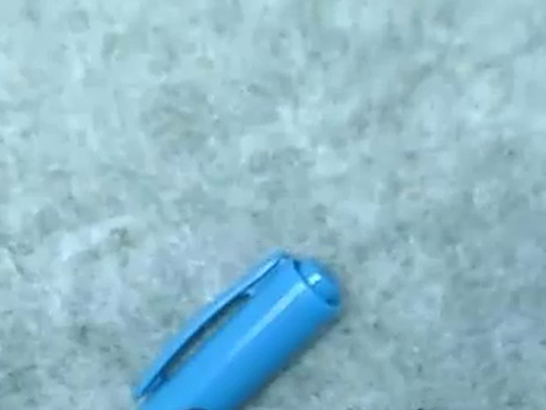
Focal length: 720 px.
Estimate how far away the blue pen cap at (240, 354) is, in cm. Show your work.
Real size ≈ 1.5 cm
Edges: (201, 312), (264, 381)
Size in pixels = √((264 - 201)² + (381 - 312)²) = 93 px
Depth = focal length · real size / size in pixels = 720 · 1.5 / 93 = 11.6 cm
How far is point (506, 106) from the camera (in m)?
0.11
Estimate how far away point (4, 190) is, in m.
0.12
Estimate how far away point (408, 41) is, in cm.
10.6
